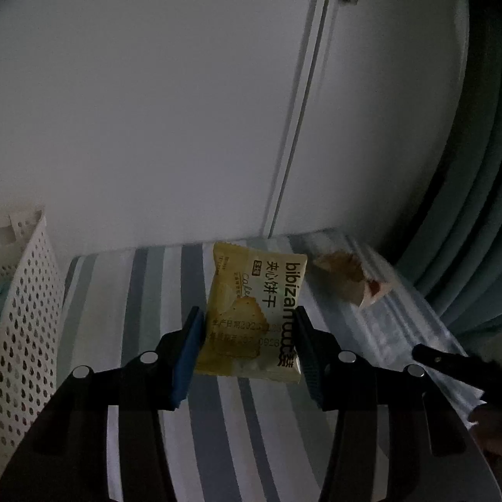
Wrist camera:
<question>width of the yellow biscuit packet in millimeters? Tell me briefly.</question>
<answer>The yellow biscuit packet: about 41 millimetres.</answer>
<question>Give me the range from the camera to the yellow biscuit packet. I need it in millimeters. Tell me briefly.</question>
<answer>It's roughly 114 millimetres from the lens.</answer>
